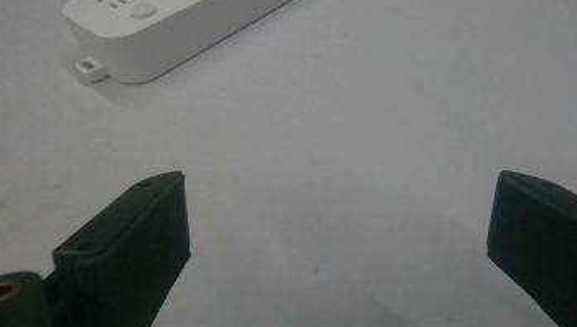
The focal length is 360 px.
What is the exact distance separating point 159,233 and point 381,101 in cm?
15.0

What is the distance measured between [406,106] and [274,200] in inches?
3.59

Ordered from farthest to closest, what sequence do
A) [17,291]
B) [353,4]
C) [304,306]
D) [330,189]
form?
[353,4] > [330,189] > [304,306] > [17,291]

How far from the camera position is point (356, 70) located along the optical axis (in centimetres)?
21.6

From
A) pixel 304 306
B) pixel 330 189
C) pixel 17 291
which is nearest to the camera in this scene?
pixel 17 291

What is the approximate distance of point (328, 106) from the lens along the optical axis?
0.641ft

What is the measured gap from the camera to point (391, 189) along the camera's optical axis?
0.515 feet

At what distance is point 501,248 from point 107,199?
0.153m

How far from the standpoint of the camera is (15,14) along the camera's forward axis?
28.5cm

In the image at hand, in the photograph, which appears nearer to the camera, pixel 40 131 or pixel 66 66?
pixel 40 131

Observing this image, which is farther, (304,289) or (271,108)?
(271,108)

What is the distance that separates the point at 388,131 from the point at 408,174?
28 millimetres

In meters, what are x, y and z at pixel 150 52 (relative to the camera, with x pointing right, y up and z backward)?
(-0.079, 0.064, -0.209)

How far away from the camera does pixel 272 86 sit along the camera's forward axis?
0.687ft

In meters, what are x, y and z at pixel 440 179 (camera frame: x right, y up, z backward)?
(0.069, -0.007, -0.159)

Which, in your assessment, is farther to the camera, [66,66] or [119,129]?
[66,66]

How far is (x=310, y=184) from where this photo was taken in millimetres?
161

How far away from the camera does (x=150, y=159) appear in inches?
6.96

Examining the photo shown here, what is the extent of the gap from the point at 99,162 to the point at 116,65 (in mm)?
64

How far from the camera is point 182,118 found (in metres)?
0.195

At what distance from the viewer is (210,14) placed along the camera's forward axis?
0.228 meters

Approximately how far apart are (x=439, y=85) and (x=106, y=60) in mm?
193

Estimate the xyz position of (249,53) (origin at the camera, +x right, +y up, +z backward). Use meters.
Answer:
(-0.025, 0.071, -0.233)
